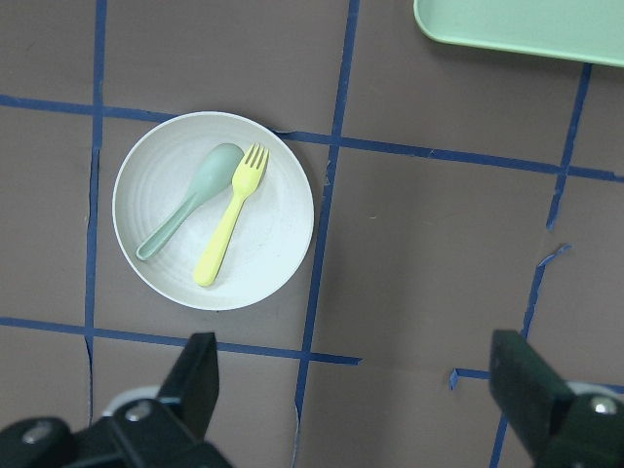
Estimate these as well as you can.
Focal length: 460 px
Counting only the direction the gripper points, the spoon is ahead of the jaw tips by 301 mm.
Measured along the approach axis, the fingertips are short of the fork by 304 mm.
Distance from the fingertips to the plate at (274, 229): 323 mm.
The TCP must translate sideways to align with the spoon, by 148 mm to the left.
